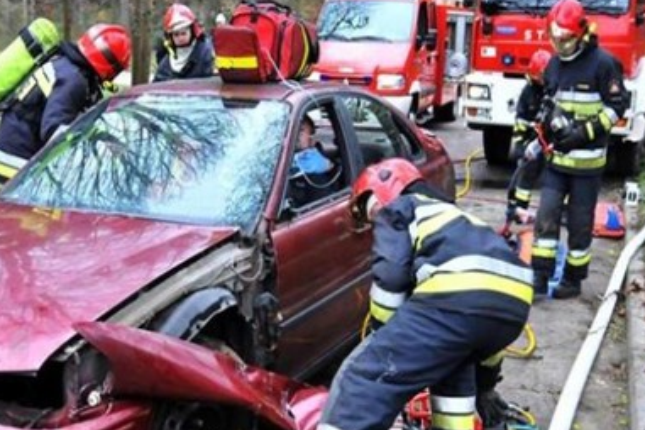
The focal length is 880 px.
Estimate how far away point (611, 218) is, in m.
7.801
